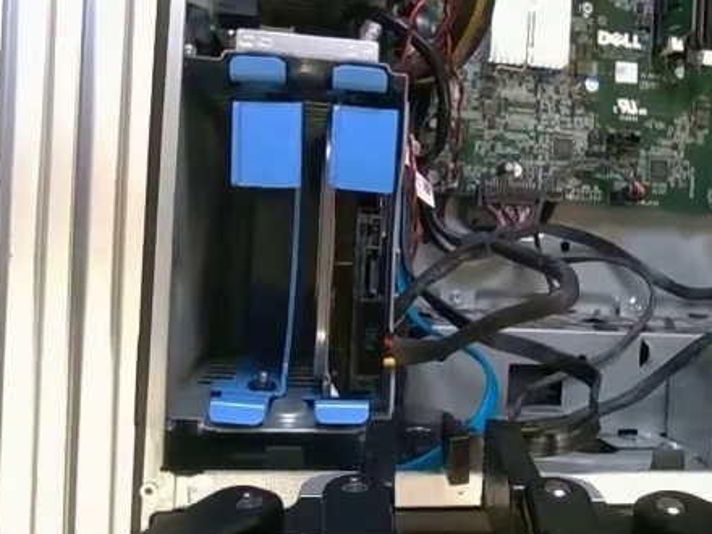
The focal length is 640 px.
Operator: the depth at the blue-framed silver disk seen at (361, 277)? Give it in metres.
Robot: 0.203m
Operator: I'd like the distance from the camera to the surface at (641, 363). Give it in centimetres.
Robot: 26.8cm
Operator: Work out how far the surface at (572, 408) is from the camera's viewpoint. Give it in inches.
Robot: 10.3in
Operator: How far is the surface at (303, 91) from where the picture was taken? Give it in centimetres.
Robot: 20.5cm
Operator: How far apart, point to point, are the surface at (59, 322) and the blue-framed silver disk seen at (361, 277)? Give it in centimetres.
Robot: 20.7cm
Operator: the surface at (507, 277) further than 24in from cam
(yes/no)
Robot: no
